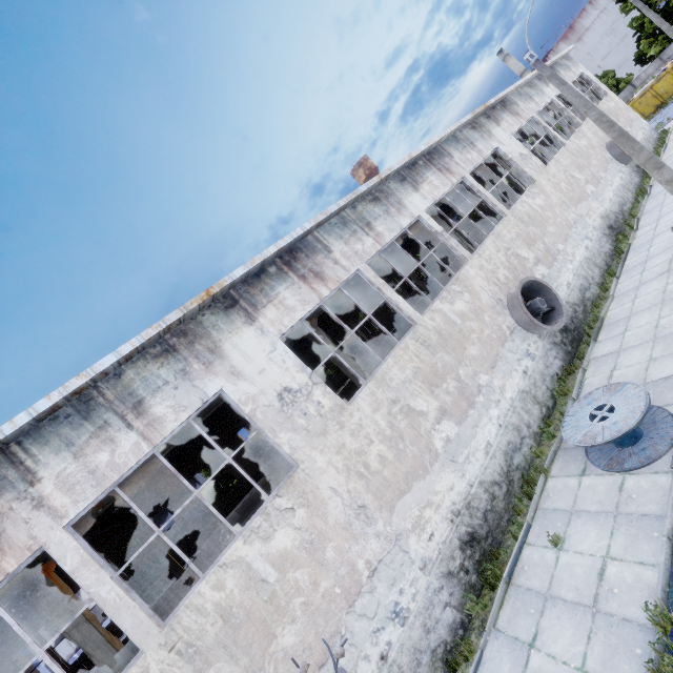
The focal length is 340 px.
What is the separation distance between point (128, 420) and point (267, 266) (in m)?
5.27

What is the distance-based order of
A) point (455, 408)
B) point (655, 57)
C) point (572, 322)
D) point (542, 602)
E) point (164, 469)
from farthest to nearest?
point (655, 57) → point (164, 469) → point (572, 322) → point (455, 408) → point (542, 602)

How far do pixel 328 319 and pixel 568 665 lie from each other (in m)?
27.0

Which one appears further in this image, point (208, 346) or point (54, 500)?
point (208, 346)

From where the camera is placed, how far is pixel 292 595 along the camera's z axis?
695 centimetres

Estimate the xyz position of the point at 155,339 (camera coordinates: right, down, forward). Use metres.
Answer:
(-4.25, 0.06, 7.89)

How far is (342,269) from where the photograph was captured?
10.8 m

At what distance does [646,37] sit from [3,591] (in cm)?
6914

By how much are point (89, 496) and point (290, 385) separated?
4.59m

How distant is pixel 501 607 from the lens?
754cm

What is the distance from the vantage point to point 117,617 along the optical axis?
19.6ft

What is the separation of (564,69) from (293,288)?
1180 inches

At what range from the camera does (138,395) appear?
24.5 ft

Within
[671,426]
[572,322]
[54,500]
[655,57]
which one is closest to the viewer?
[54,500]

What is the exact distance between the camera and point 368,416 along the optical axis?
905 cm

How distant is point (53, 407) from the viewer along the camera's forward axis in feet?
21.8

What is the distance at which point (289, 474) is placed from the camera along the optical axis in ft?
26.2

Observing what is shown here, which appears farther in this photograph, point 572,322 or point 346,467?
point 572,322

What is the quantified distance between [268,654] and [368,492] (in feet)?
11.7

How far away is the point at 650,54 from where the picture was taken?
39.6 meters

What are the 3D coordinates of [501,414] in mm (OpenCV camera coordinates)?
(5150, 2452, 10531)

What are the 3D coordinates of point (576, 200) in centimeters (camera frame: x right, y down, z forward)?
(1262, -715, 1767)

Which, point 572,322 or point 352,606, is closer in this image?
point 352,606
